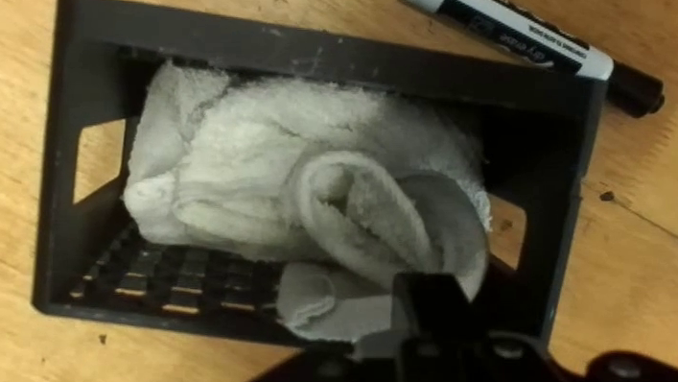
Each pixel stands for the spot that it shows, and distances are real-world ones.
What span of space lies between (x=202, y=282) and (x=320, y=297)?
44mm

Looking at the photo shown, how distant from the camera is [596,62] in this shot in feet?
0.98

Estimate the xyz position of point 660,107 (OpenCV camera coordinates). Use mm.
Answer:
(141, -36, 322)

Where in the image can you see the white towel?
(278, 161)

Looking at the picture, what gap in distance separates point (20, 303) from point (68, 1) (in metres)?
0.18

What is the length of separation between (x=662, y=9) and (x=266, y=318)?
0.23m

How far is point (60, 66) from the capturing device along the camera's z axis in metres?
0.16

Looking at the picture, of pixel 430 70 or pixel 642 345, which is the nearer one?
pixel 430 70

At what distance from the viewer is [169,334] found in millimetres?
309

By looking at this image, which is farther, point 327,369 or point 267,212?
point 267,212

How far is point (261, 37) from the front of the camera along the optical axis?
0.542 ft

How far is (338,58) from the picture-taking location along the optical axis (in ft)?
0.55

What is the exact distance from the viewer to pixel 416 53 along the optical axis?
169mm

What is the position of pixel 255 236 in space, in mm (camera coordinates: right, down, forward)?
(-25, 14, 209)

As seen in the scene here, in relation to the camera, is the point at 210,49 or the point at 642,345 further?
the point at 642,345

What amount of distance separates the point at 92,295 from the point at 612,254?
0.24m

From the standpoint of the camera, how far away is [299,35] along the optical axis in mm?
165

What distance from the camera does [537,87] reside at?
17.4 centimetres
